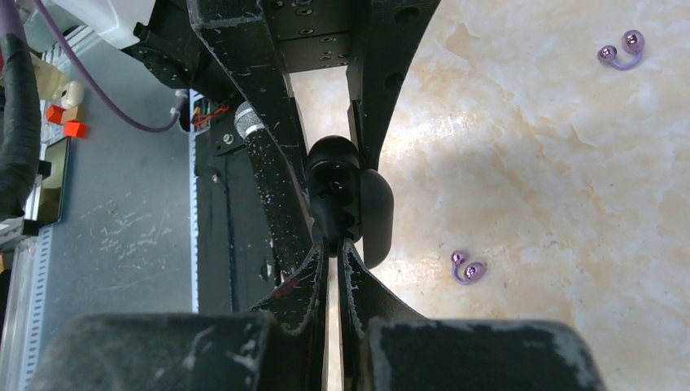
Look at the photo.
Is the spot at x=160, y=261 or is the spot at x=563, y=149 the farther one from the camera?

My answer is the spot at x=160, y=261.

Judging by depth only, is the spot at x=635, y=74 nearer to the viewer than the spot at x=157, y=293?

yes

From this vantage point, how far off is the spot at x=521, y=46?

323 millimeters from the camera.

